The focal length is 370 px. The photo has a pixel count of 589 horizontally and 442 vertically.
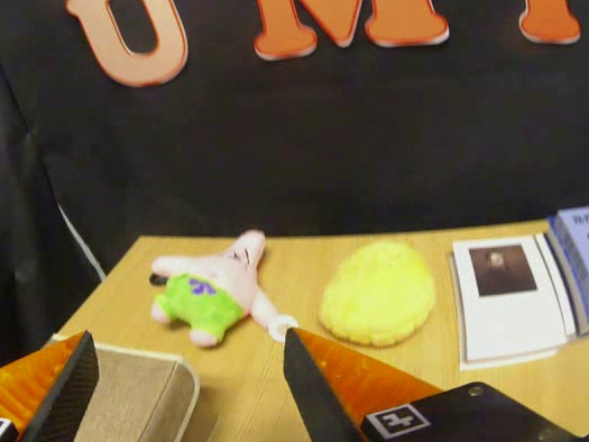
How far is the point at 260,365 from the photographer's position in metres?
0.480

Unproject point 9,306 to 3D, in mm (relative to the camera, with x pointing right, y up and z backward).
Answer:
(-763, -308, -777)

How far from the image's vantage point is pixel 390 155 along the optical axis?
0.704 meters

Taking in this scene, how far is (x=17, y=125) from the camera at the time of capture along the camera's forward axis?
778 millimetres

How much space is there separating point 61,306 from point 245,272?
78.1cm

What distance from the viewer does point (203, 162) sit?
0.795 metres

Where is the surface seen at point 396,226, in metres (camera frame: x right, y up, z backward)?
(0.227, -0.016, -0.793)

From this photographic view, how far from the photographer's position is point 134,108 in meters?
0.743

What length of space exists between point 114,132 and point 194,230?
352 mm

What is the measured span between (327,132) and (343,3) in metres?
0.286

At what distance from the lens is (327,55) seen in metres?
0.611

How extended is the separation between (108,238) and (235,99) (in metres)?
0.661

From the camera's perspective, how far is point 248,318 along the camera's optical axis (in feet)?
1.800

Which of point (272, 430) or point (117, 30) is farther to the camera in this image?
point (117, 30)

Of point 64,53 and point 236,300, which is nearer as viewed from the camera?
point 236,300

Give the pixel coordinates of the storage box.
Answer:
(125, 440)

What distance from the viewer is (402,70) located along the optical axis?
0.604m

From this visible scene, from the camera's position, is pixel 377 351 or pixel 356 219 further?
pixel 356 219
